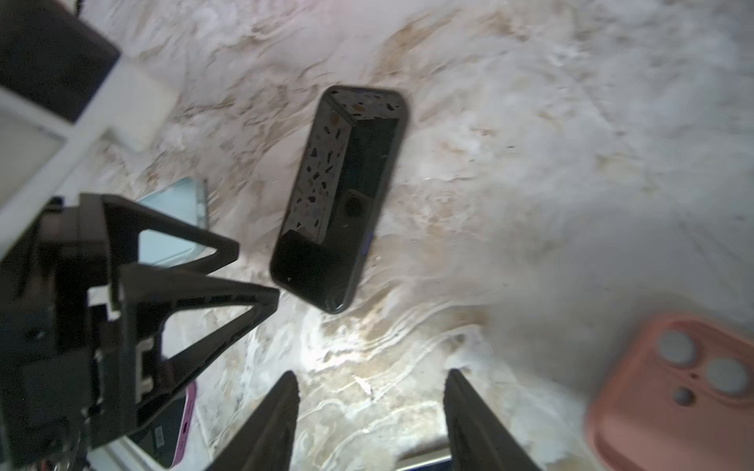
what is distance of the glossy black rectangular phone to the camera
Use m. Number only.
Answer: 0.189
How long would a straight line from the glossy black rectangular phone seen at (339,199) to the salmon-pink silicone case seen at (668,399) be? Use m. Number only.
Answer: 0.191
Find the distance between the salmon-pink silicone case and the camera. Use m. Number only.
Answer: 0.113
